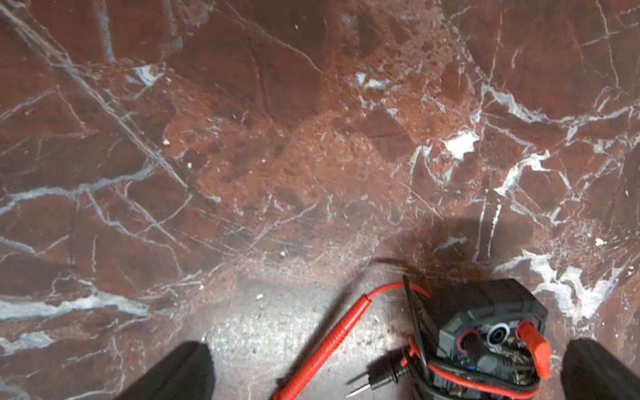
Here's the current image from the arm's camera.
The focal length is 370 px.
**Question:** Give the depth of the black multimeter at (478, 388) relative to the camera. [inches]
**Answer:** around 6.8 inches

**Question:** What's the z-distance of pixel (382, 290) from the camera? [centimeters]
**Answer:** around 21.3 centimeters

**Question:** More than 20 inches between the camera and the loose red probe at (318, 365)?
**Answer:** no

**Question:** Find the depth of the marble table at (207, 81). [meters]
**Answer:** around 0.199 meters

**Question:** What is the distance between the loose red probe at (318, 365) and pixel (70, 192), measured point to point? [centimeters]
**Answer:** around 15.1 centimeters

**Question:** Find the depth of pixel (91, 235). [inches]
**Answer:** around 8.4 inches

